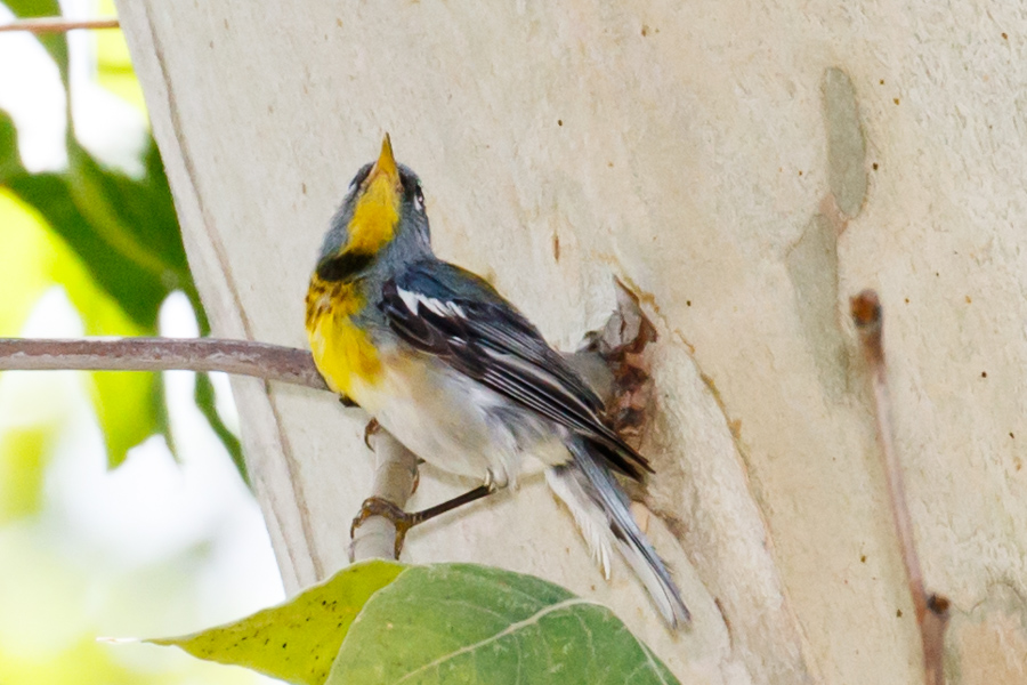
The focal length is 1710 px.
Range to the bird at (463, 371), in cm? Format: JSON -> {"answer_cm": 32.5}
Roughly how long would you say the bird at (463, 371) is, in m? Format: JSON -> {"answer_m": 0.100}
